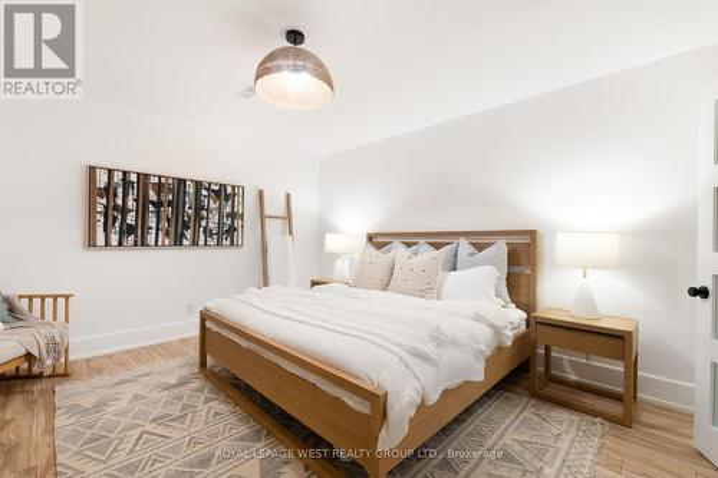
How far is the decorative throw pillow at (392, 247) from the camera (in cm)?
364.3
